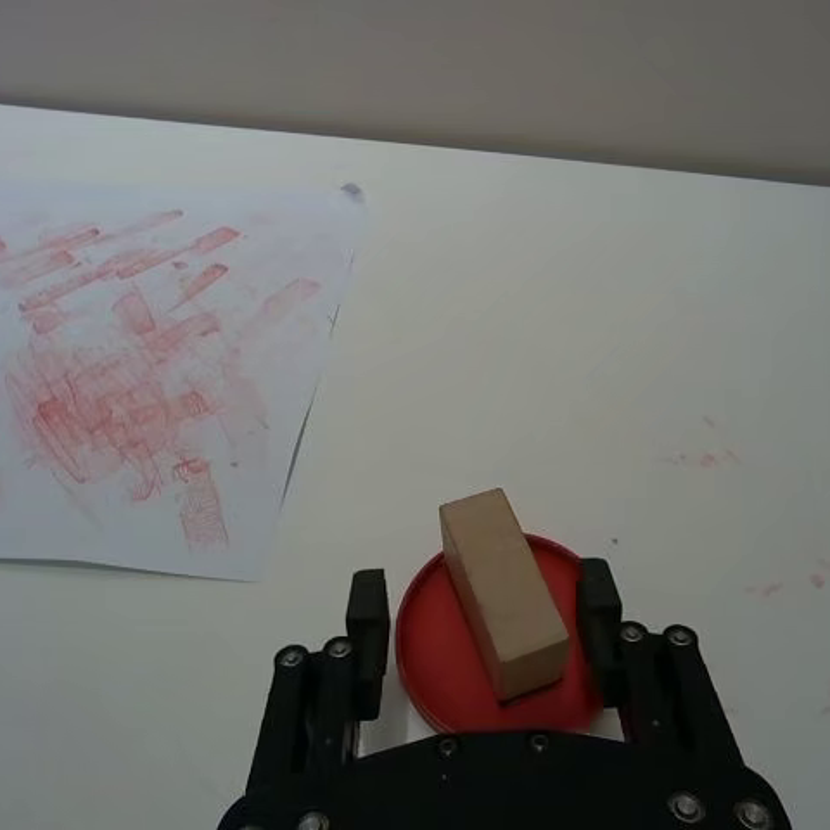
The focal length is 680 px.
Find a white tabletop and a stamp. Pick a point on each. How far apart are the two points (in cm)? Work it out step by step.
White tabletop: at (744, 344), depth ≈ 27.0 cm
Stamp: at (502, 580), depth ≈ 16.7 cm
Offset across the image ≈ 12.3 cm
Depth offset = 27.0 − 16.7 = 10.3 cm
Total distance = √(offset across the image² + depth offset²) = √(12.3² + 10.3²) = 16.0 cm
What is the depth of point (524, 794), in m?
0.103
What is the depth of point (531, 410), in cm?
25.4
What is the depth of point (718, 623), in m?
0.208
